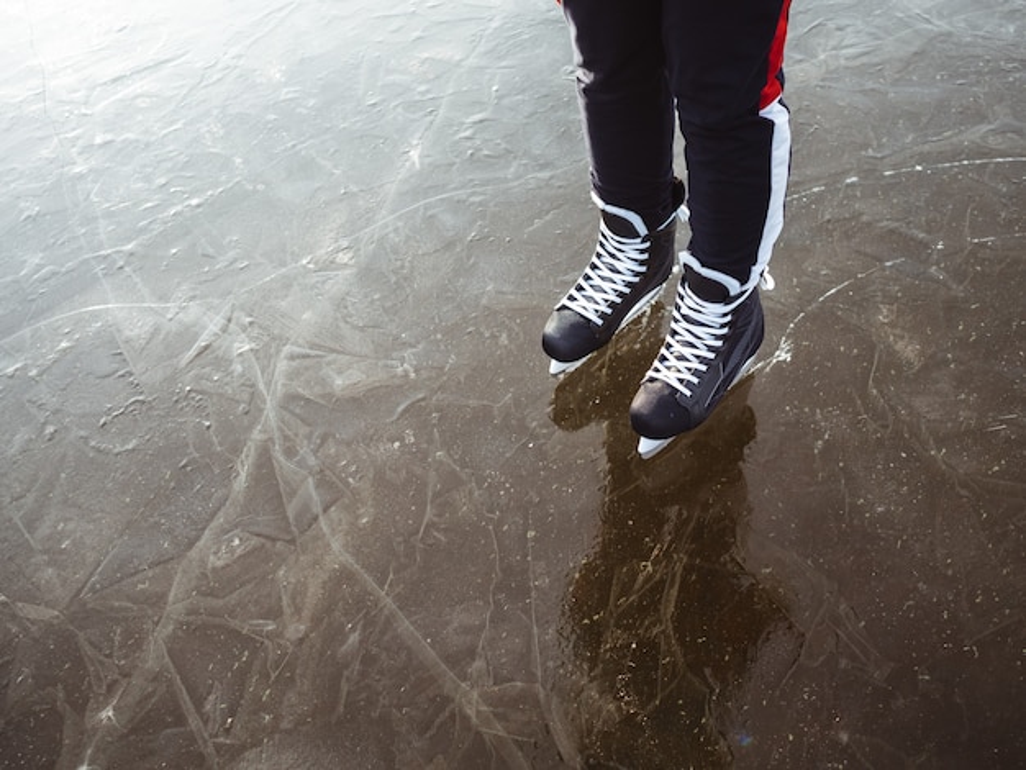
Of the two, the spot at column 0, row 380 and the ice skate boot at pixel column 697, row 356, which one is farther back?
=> spot at column 0, row 380
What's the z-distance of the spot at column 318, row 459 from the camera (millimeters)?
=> 1794
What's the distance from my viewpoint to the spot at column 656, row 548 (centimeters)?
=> 159.2
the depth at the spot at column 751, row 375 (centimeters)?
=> 176.8
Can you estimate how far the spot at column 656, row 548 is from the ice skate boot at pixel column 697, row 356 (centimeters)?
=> 29.4
